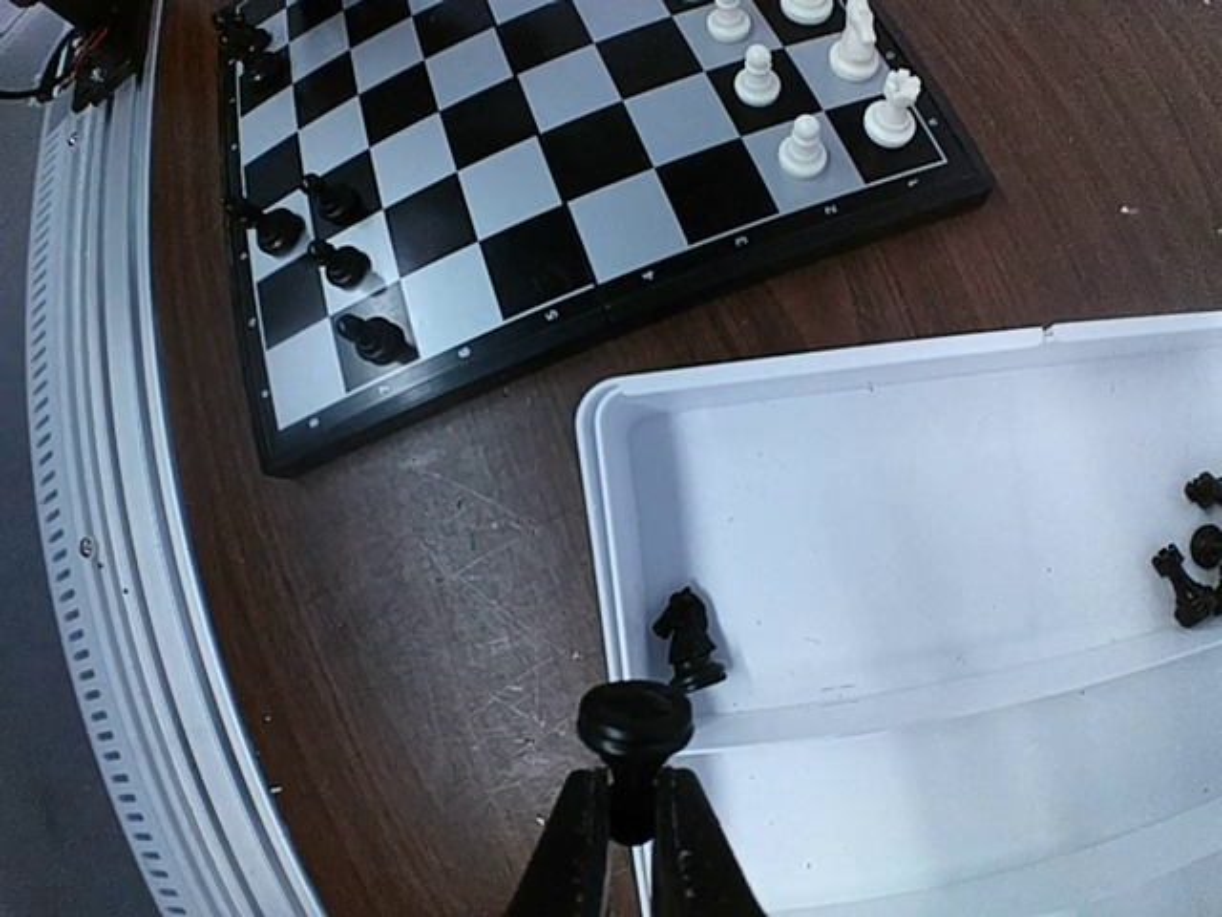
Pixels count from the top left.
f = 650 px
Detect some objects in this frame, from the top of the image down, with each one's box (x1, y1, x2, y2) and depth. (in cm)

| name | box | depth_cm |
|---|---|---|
| chess board | [221, 0, 991, 474] | 21.1 |
| white chess piece | [829, 0, 880, 82] | 18.3 |
| white chess piece | [733, 44, 781, 107] | 19.1 |
| white chess piece | [865, 69, 922, 149] | 18.1 |
| white chess piece | [779, 115, 829, 180] | 18.5 |
| white plastic tray | [577, 313, 1222, 917] | 18.1 |

